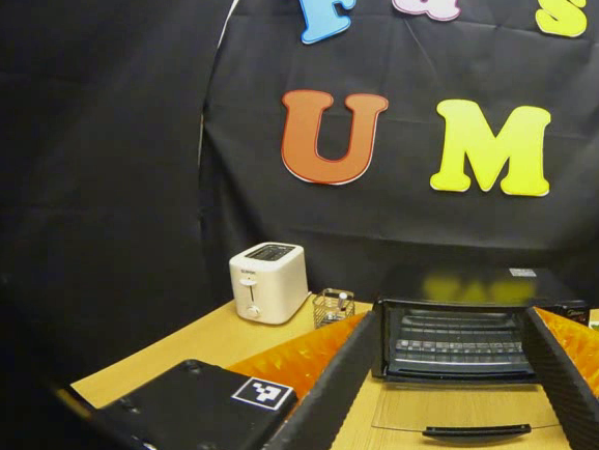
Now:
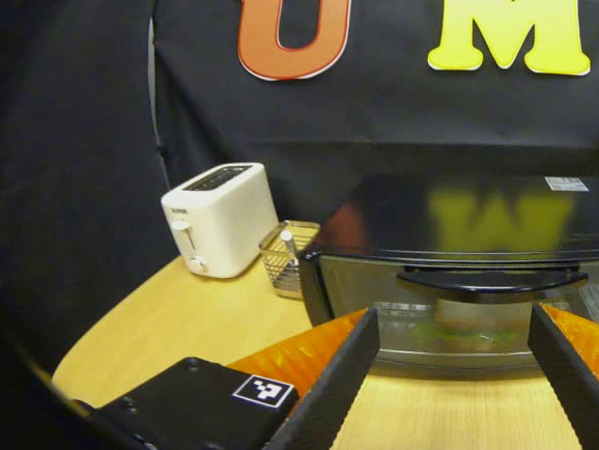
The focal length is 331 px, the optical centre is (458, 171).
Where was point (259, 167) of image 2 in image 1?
[300, 248]
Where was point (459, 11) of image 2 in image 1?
[455, 144]
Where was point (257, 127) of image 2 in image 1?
[294, 216]
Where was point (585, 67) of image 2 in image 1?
[545, 190]
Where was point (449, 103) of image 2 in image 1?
[443, 214]
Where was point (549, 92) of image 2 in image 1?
[517, 209]
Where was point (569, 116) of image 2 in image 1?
[531, 225]
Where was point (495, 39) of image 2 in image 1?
[480, 168]
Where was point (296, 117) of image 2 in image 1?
[326, 213]
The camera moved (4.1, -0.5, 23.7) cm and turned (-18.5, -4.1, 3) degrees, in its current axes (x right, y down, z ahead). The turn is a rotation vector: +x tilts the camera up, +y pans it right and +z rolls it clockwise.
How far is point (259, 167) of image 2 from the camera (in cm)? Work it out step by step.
Match in image 1: (300, 248)
Lens distortion: too large to triangulate
Depth: about 51.2 cm
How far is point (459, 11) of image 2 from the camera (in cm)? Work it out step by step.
Match in image 1: (455, 144)
Lens distortion: too large to triangulate
Depth: about 58.8 cm
